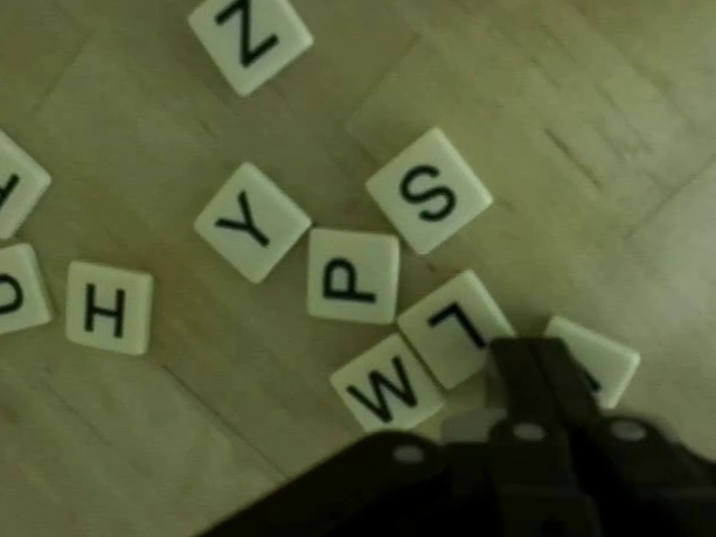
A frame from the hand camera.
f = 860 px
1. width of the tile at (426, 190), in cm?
1.8 centimetres.
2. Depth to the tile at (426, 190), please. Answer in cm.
16.8 centimetres.
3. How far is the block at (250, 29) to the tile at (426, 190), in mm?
47 millimetres.
